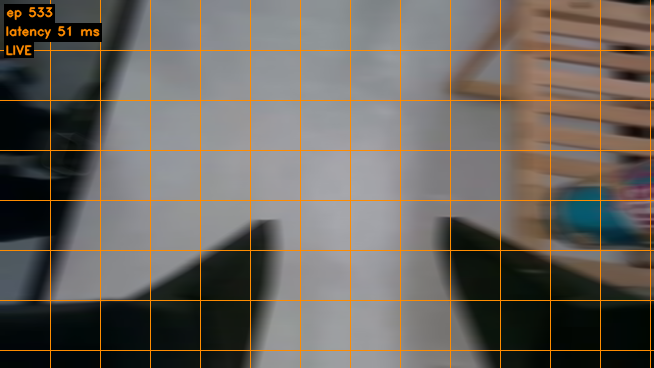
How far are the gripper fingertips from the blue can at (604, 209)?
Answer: 18.9 centimetres
